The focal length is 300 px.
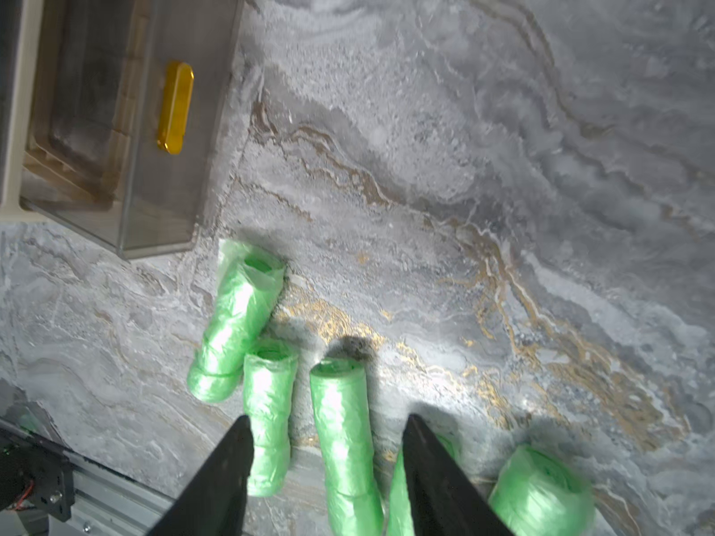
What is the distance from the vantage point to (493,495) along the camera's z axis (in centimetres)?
18.2

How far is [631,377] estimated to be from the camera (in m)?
0.174

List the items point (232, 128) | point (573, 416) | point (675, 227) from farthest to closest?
point (232, 128)
point (573, 416)
point (675, 227)

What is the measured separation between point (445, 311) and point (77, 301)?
14.80 inches

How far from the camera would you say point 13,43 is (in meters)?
0.159

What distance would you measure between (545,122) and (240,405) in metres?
0.286

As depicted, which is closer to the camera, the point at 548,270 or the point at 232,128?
the point at 548,270

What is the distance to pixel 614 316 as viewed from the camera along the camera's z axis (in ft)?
0.567

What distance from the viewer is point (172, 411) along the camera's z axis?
277 millimetres

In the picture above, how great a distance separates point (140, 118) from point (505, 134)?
0.688ft

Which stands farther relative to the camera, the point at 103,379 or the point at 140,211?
the point at 103,379

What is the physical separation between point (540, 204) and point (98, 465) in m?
0.490

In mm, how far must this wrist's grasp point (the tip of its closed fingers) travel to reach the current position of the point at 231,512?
33

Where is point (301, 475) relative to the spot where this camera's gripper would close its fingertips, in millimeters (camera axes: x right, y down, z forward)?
(-38, 107, 146)

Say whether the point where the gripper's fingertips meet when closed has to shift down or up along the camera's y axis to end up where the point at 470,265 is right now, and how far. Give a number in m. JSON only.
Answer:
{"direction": "up", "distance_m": 0.050}

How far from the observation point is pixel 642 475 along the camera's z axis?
0.581ft

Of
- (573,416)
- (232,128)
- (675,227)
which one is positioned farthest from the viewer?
(232,128)

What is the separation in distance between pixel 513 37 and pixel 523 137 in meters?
0.050

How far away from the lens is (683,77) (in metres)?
0.154

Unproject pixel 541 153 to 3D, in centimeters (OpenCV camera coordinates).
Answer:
(9.9, -5.8, 17.3)

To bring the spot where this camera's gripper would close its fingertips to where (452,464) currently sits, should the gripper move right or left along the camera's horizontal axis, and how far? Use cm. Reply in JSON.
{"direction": "right", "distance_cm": 3.1}

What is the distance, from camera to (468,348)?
7.65 inches

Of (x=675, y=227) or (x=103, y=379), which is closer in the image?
(x=675, y=227)

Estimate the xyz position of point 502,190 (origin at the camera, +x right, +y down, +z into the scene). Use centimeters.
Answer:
(8.2, -4.1, 18.0)

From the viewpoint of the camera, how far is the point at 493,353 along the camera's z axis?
0.191m

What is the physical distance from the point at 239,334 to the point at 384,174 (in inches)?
5.69

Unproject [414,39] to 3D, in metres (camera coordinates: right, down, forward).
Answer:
(0.033, -0.129, 0.182)
